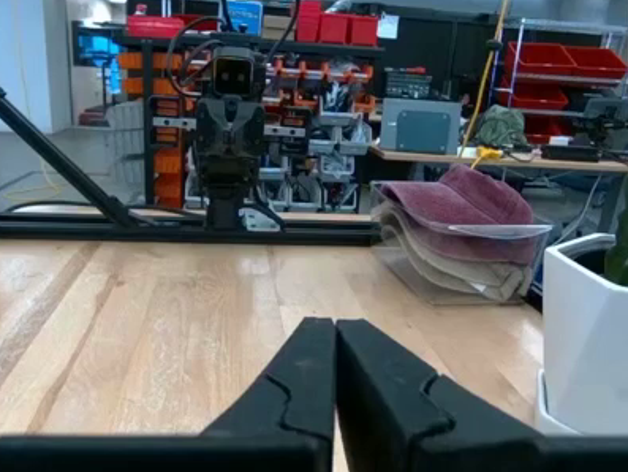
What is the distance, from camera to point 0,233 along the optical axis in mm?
707

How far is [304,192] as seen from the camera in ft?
8.476

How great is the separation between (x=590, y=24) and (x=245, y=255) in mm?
5402

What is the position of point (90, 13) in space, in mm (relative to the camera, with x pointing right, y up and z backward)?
(-2034, 2022, -4548)

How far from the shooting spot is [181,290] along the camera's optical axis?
0.588 m

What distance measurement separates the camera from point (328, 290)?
2.052 feet

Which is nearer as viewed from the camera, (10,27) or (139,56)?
(139,56)

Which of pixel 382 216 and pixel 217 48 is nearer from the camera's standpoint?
pixel 217 48

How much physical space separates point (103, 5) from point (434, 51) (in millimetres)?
2979

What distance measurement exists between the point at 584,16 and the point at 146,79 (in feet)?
14.198

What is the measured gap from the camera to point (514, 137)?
3122mm

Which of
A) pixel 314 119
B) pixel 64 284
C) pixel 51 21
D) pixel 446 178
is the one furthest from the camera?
pixel 51 21

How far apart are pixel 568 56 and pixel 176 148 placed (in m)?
3.924

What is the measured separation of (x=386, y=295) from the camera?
2.065 feet

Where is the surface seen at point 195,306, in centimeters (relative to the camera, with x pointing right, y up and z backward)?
(-13.0, -7.7, -55.1)

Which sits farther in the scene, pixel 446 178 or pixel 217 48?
pixel 446 178

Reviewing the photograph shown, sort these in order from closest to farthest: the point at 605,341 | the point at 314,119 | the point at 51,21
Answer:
the point at 605,341 → the point at 314,119 → the point at 51,21

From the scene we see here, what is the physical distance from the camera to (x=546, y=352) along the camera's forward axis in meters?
0.400

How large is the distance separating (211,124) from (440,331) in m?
0.334

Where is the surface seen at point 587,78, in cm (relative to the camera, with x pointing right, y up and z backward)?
(251.9, 145.3, -487.3)

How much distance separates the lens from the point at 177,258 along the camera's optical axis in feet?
2.262

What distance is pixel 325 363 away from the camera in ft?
0.258

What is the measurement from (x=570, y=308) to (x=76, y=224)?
0.664 meters
